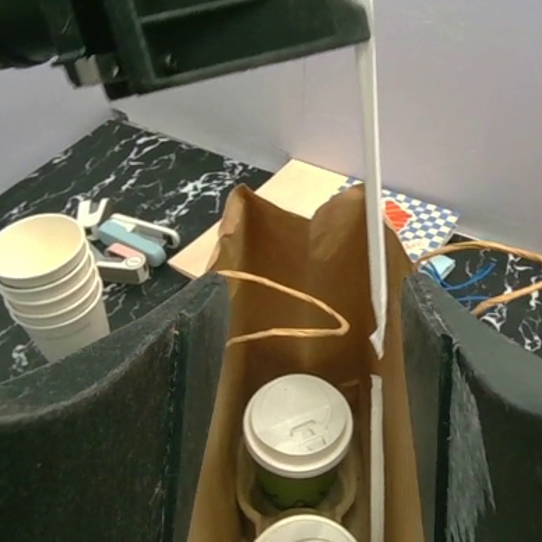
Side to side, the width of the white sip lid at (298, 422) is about 8.7 centimeters.
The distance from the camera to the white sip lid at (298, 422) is 48.1 centimeters.
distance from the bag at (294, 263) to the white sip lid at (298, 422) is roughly 13.6 centimeters
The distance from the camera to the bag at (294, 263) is 44.3 centimeters.
